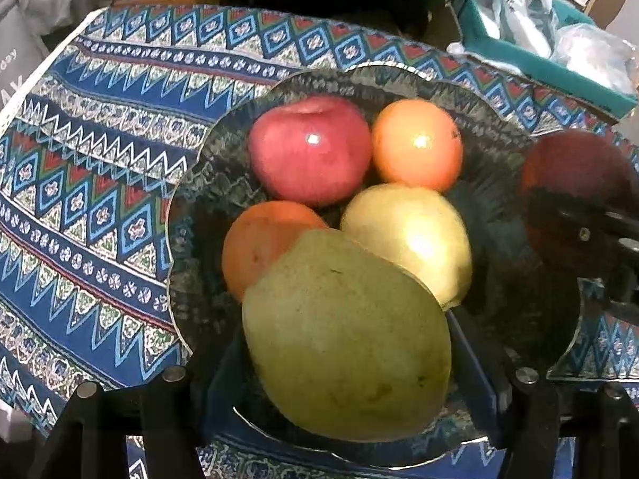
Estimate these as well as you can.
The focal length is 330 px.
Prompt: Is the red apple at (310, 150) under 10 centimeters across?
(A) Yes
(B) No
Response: (A)

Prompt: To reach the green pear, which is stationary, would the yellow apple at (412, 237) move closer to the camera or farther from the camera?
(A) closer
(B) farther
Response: (A)

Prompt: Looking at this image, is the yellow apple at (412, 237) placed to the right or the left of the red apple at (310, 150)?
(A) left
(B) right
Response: (B)

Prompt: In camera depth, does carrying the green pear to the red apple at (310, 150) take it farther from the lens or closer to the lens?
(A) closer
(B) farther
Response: (B)

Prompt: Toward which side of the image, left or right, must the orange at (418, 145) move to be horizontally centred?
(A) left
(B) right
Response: (A)

